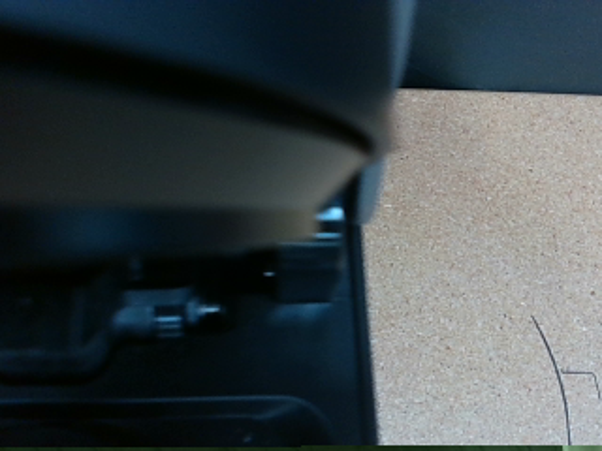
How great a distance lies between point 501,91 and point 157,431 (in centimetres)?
44.5

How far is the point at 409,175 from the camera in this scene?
44.1cm

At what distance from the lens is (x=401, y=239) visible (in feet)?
1.371

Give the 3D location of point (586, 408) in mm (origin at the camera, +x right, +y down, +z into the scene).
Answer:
(177, 118, 373)

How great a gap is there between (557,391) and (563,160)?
0.182 m

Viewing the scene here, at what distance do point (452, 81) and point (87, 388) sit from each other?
435 mm

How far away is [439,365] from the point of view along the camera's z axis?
380 mm

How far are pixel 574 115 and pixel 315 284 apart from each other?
440 mm

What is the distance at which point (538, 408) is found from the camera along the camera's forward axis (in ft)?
1.219

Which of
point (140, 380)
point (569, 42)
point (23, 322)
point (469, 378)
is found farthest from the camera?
point (569, 42)

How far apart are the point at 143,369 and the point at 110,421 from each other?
0.013 meters

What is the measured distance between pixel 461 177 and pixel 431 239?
0.196ft

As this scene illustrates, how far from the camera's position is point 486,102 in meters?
0.475

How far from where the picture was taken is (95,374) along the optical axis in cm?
10.4

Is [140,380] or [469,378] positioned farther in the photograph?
[469,378]

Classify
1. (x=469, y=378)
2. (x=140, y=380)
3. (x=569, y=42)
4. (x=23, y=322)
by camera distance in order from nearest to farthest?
1. (x=23, y=322)
2. (x=140, y=380)
3. (x=469, y=378)
4. (x=569, y=42)

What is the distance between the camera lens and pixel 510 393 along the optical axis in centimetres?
37.5

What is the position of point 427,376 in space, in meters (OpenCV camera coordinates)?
(0.076, 0.099, 0.376)

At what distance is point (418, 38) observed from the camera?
1.475ft

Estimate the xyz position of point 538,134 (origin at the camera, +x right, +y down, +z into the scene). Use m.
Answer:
(0.183, -0.073, 0.465)

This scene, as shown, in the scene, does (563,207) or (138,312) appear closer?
(138,312)

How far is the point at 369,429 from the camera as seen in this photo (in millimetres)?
104

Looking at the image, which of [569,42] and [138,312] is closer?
[138,312]
